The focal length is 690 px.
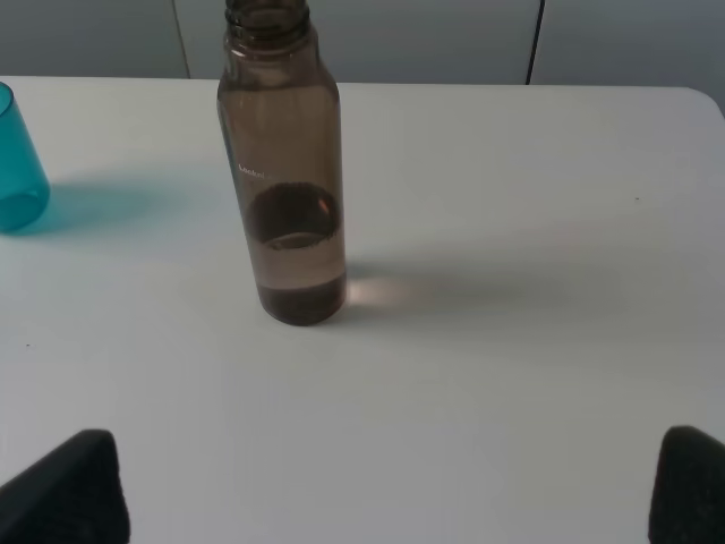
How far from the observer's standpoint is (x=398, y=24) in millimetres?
759

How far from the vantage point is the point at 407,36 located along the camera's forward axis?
0.77 meters

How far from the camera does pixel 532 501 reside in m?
0.37

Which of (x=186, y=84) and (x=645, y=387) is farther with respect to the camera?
(x=186, y=84)

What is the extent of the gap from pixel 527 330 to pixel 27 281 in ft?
1.16

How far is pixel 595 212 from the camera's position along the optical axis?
549mm

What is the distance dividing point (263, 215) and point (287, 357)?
0.337 ft

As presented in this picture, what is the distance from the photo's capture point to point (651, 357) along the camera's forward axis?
1.464 ft

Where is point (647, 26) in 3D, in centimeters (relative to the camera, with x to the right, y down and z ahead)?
(30.0, -26.2, 74.0)

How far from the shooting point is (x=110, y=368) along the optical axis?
1.456ft

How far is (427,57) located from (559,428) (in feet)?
1.66

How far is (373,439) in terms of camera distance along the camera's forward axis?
15.82 inches

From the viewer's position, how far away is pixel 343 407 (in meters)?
0.42

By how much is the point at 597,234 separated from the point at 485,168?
112 millimetres

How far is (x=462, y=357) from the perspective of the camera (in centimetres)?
44.6

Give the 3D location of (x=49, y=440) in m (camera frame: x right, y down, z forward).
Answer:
(-0.183, 0.097, 0.404)

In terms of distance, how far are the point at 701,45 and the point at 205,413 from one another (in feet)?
2.14

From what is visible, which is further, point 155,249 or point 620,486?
point 155,249

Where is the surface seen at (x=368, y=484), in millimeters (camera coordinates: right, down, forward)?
(2, 116, 381)

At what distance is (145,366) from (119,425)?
0.05 m
